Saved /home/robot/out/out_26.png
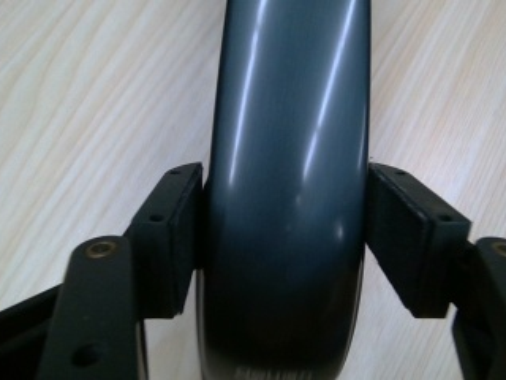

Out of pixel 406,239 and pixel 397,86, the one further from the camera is pixel 397,86.
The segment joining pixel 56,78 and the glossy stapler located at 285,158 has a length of 14.2 centimeters.
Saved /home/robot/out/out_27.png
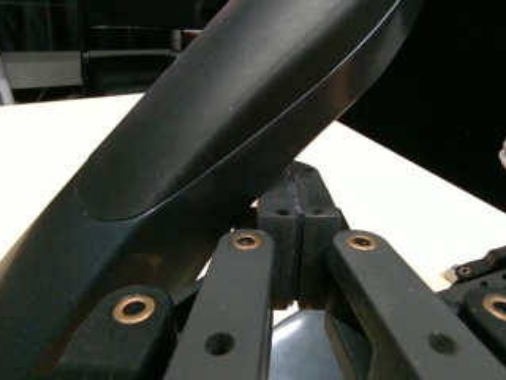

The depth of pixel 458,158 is 99.0 centimeters.
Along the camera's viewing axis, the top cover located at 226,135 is 7.9 centimeters out.
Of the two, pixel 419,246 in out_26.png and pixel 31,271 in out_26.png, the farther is pixel 31,271 in out_26.png.
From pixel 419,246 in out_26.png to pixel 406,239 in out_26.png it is 0.4 centimeters.
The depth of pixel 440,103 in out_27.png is 100.7 centimeters.
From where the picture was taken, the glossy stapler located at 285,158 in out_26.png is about 8.2 centimeters away.
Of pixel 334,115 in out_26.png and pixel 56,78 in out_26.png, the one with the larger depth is pixel 56,78 in out_26.png.
